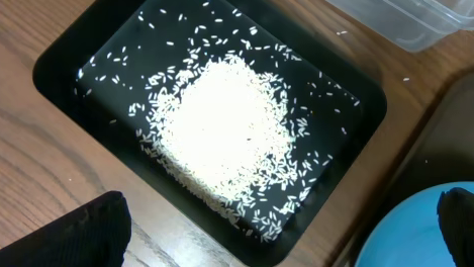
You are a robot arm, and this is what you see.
How far laterally do the gripper fingers have to travel to be aligned with the dark-blue bowl at 406,238?
a. right by 11.1 centimeters b. left by 11.1 centimeters
=> a. right by 11.1 centimeters
Left or right: which way must the jaws travel to line up with the rice at 224,125?
a. right b. left
=> b. left
Does reaching the black tray at 69,61 mean moving the hand left or right?
a. right b. left
=> b. left
Is the dark-blue bowl at 406,238 still farther away than 20 centimeters along the line the tool tip is pointing?
a. Yes b. No
=> b. No
